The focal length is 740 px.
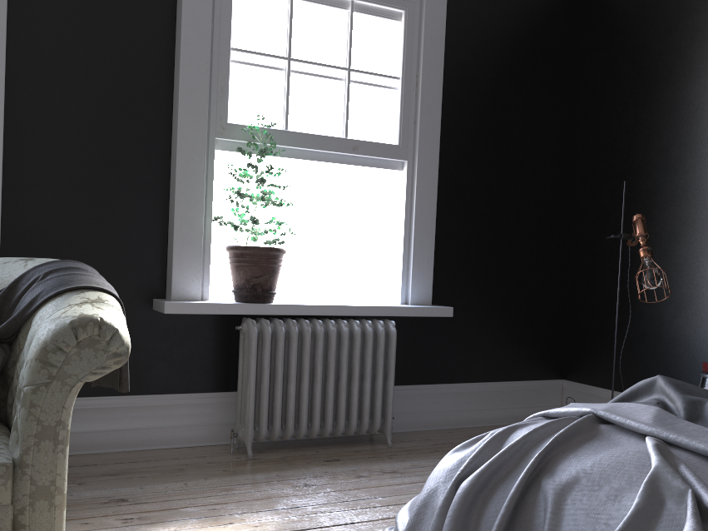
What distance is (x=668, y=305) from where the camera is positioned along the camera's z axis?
202 inches

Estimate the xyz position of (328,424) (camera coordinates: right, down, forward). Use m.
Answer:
(-0.16, 0.99, 4.56)

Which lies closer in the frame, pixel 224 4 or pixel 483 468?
pixel 483 468

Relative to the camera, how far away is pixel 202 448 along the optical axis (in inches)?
177

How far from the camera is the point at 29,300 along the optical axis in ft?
9.90

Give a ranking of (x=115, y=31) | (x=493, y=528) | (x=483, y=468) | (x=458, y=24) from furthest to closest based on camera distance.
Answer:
(x=458, y=24)
(x=115, y=31)
(x=483, y=468)
(x=493, y=528)

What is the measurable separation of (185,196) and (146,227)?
0.30m

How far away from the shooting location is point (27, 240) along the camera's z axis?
4086 mm

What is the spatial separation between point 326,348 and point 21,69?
239cm

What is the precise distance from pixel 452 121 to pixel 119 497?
3.42 meters

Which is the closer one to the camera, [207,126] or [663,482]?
[663,482]

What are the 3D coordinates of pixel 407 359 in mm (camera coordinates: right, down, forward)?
(380, 676, 5271)

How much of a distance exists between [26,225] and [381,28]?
2.61m

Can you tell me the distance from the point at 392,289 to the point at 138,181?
1.98 metres

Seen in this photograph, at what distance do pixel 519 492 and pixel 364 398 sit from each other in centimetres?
251

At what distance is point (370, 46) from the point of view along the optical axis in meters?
4.98

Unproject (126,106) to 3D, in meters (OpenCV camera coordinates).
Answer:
(-1.33, -0.93, 4.33)

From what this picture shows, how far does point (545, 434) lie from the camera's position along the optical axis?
2.47 metres

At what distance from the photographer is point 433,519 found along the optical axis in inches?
92.6

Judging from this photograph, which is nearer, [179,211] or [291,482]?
[291,482]

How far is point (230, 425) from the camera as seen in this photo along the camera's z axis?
463 cm

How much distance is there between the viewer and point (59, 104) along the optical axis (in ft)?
13.6

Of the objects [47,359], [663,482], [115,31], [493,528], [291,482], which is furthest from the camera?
[115,31]
